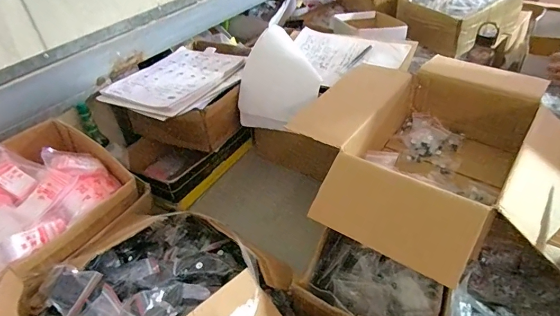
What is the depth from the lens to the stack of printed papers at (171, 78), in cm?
92.0
